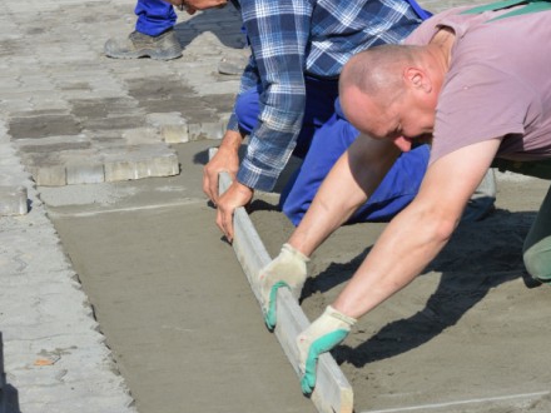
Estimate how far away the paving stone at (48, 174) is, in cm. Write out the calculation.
Opposite edges: (30, 174), (66, 174)
Actual size ≈ 15.9 cm
Size in pixels = 66 - 30 = 36 px
Focal length ≈ 1370 px
Distance = focal length * actual size / size in pixels = 1370 * 15.9 / 36 = 605.1 cm
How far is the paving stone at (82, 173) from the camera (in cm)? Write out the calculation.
Opposite edges: (65, 172), (104, 170)
Actual size ≈ 17.3 cm
Size in pixels = sqrt((104 - 65)^2 + (172 - 170)^2) = 39 px
Distance = focal length * actual size / size in pixels = 1370 * 17.3 / 39 = 607.7 cm
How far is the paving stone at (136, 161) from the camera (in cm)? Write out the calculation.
Opposite edges: (103, 167), (178, 160)
Actual size ≈ 33.6 cm
Size in pixels = sqrt((178 - 103)^2 + (167 - 160)^2) = 75 px
Distance = focal length * actual size / size in pixels = 1370 * 33.6 / 75 = 613.8 cm
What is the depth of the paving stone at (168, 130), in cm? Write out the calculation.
Opposite edges: (148, 125), (188, 125)
Actual size ≈ 19.2 cm
Size in pixels = 188 - 148 = 40 px
Distance = focal length * actual size / size in pixels = 1370 * 19.2 / 40 = 657.6 cm
